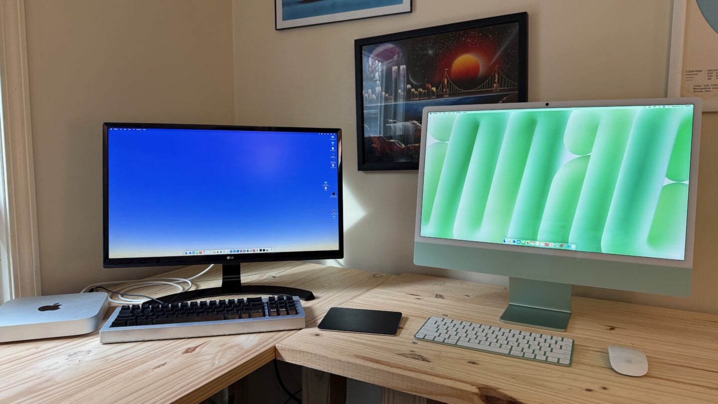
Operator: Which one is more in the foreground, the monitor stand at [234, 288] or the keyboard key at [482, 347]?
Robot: The keyboard key
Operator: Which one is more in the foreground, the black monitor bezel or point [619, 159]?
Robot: Point [619, 159]
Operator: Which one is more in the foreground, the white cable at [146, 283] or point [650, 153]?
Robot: Point [650, 153]
